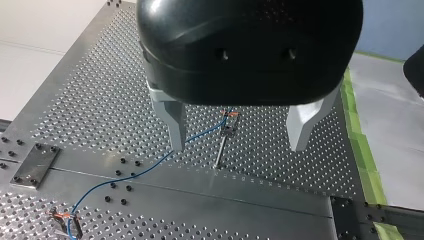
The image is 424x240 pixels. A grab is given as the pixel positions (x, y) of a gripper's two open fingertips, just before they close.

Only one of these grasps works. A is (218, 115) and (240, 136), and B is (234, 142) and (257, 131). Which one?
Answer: A

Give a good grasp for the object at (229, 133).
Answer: [[216, 122], [242, 129]]

